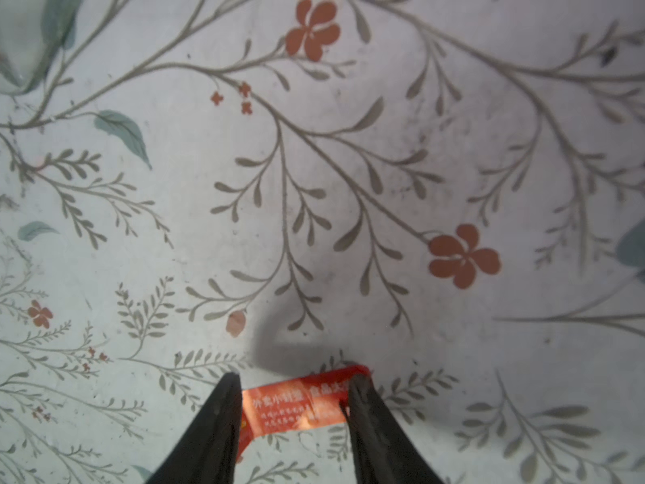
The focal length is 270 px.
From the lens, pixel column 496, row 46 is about 7.6 centimeters away.
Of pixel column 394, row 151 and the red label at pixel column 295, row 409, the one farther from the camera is the red label at pixel column 295, row 409.
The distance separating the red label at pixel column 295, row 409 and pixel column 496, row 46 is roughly 12.8 centimeters.
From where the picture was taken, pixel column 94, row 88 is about 9.1 centimeters away.
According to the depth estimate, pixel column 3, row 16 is 8.9 centimeters from the camera.
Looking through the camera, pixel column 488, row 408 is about 9.8 centimeters away.
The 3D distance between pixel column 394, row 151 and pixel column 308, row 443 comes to 10.8 centimeters.
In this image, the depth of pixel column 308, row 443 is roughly 11.1 centimeters.
